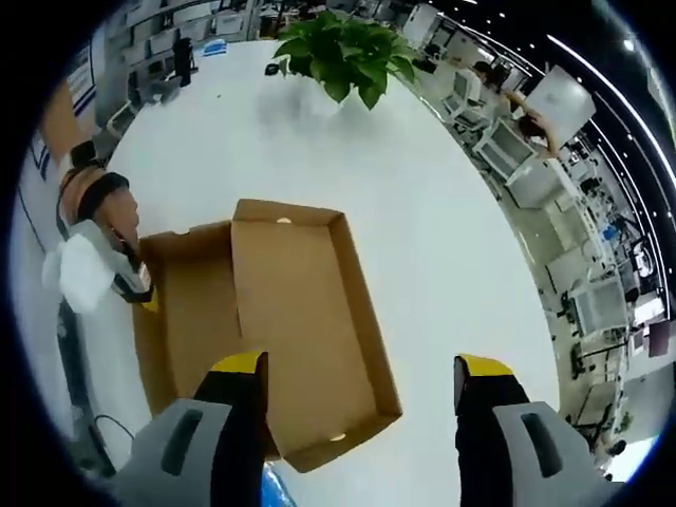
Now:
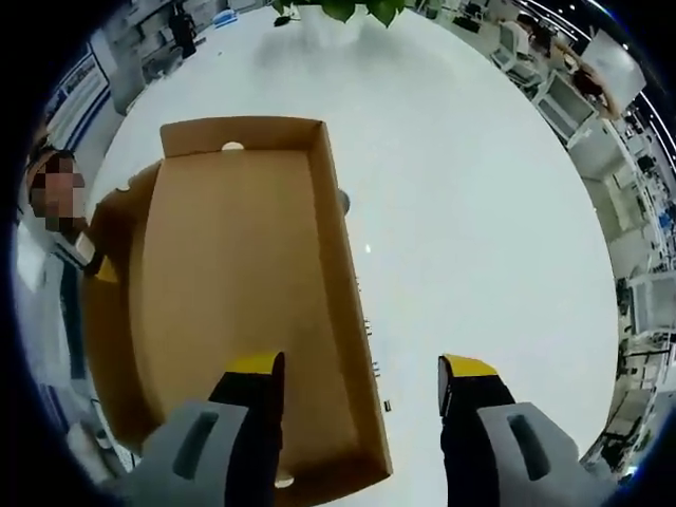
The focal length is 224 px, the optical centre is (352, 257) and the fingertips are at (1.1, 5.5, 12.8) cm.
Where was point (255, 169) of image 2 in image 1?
[298, 237]
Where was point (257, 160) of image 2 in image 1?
[298, 231]
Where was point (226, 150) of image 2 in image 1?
[280, 222]
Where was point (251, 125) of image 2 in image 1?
[300, 206]
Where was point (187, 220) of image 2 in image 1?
[264, 272]
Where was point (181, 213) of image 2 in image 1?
[258, 267]
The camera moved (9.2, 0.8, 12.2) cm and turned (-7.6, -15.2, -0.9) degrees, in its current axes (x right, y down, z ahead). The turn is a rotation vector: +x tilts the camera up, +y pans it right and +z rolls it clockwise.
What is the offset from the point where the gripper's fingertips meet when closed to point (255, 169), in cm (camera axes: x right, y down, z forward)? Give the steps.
Match in image 1: (298, 237)
Lens distortion: too large to triangulate
Depth ≈ 17.2 cm
Right of the camera ≈ -8.6 cm
Down from the camera ≈ -7.7 cm
From the fingertips = (right, down, depth) - fingertips = (-8.6, -7.7, 17.2) - (1.1, 5.5, 12.8) = (-9.7, -13.2, 4.4) cm
Between the fingers? no
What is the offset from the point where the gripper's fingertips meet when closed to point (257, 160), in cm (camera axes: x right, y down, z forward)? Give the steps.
Match in image 1: (298, 231)
Lens distortion: too large to triangulate
Depth ≈ 17.4 cm
Right of the camera ≈ -8.6 cm
Down from the camera ≈ -8.8 cm
From the fingertips = (right, down, depth) - fingertips = (-8.6, -8.8, 17.4) - (1.1, 5.5, 12.8) = (-9.7, -14.3, 4.6) cm
Between the fingers? no
